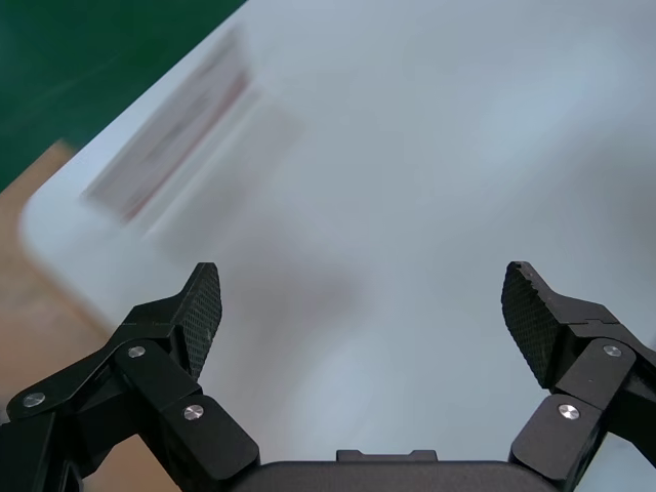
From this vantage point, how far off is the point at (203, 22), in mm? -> Roughly 461 millimetres.
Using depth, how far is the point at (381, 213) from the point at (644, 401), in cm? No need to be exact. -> I'd say 35 centimetres.
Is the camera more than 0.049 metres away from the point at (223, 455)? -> Yep
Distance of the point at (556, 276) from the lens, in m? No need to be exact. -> I'd estimate 0.47 metres.
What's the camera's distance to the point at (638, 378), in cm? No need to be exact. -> Close to 10 centimetres.
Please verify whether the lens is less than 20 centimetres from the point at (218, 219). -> Nope
